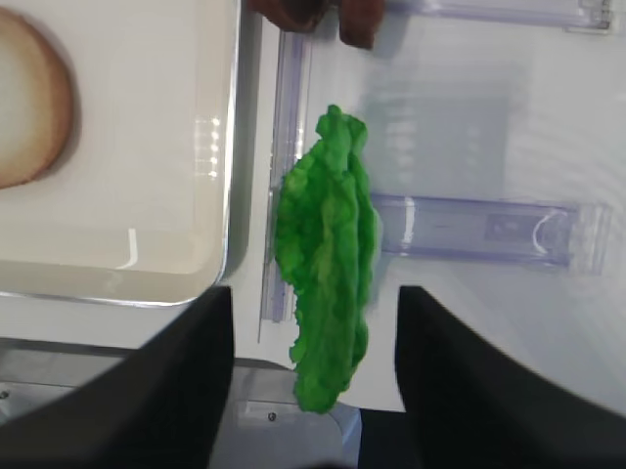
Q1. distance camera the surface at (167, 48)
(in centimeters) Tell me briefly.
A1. Along the camera's viewing axis, the surface at (167, 48) is 24.6 cm out.

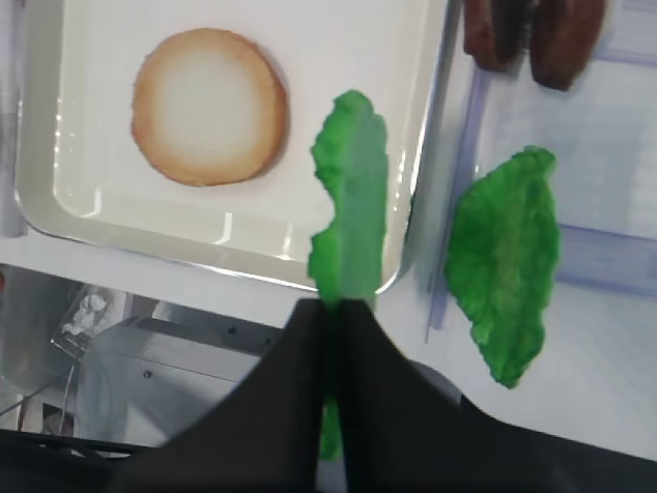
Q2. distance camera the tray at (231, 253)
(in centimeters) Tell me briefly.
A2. Along the camera's viewing axis, the tray at (231, 253) is 33.5 cm out.

